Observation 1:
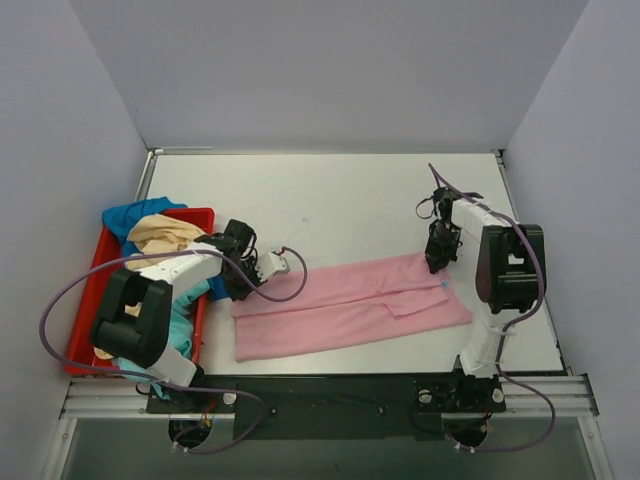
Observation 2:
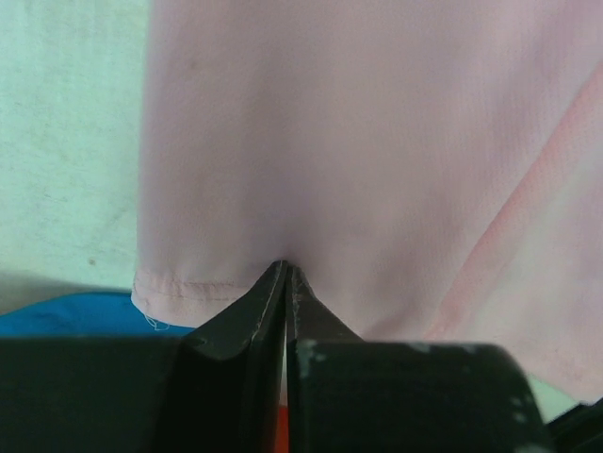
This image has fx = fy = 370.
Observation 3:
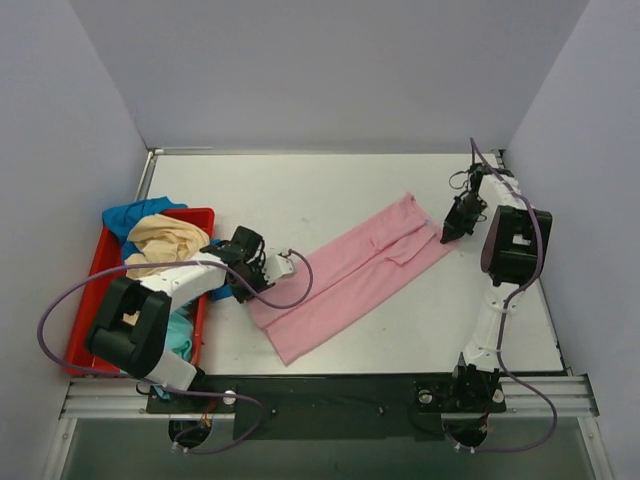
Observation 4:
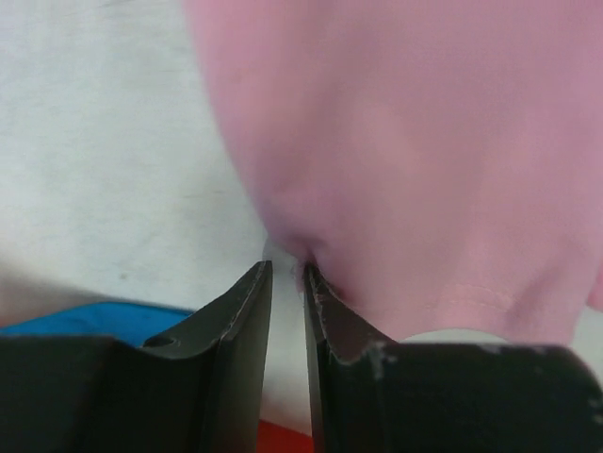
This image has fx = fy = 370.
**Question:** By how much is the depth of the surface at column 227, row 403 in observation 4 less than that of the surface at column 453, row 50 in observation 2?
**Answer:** 3.7 centimeters

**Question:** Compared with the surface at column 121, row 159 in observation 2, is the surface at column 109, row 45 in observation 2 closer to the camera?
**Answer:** Yes

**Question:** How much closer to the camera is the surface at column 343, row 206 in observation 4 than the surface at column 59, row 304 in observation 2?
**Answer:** 2.2 centimeters

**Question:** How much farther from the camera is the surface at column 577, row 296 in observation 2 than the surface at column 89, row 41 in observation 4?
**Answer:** 4.5 centimeters

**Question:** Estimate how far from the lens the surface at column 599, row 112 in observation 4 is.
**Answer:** Approximately 10.6 centimeters

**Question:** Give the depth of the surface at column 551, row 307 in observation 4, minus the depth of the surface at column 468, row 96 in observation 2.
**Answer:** 2.6 centimeters

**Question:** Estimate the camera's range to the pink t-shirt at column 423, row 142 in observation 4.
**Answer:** Approximately 11.6 centimeters

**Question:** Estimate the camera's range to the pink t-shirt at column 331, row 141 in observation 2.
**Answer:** Approximately 12.1 centimeters

